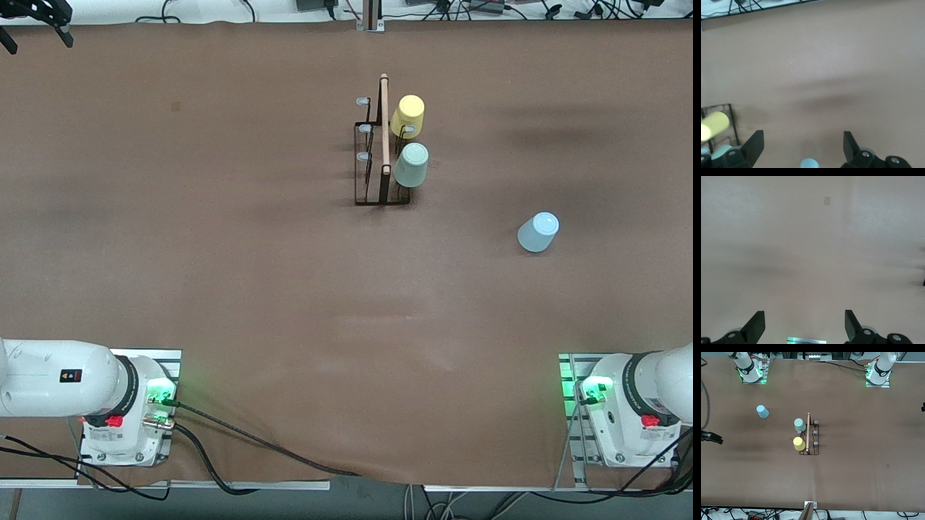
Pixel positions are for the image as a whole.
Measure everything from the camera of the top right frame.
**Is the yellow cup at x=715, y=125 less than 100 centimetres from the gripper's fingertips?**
yes

